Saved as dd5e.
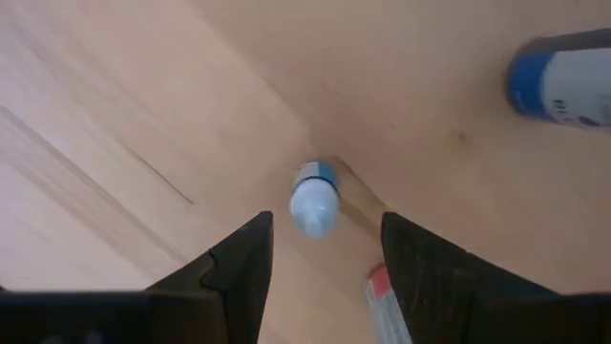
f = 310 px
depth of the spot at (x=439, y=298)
About 6.8 centimetres

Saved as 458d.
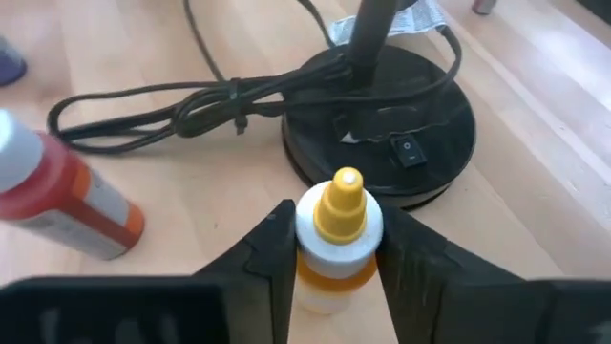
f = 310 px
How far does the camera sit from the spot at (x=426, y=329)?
About 6.6 centimetres

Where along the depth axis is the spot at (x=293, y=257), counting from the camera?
About 9.0 centimetres

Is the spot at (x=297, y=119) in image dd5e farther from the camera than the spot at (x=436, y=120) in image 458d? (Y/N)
N

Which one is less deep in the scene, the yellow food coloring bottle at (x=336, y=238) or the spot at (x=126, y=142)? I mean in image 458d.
The yellow food coloring bottle at (x=336, y=238)

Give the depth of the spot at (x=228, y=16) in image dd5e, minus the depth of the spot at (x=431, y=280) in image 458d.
6.0 centimetres

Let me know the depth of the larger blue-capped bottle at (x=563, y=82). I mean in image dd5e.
About 10.2 centimetres

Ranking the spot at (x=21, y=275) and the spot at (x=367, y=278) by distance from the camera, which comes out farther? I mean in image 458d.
The spot at (x=21, y=275)

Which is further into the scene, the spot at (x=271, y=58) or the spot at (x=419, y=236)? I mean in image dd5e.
The spot at (x=271, y=58)

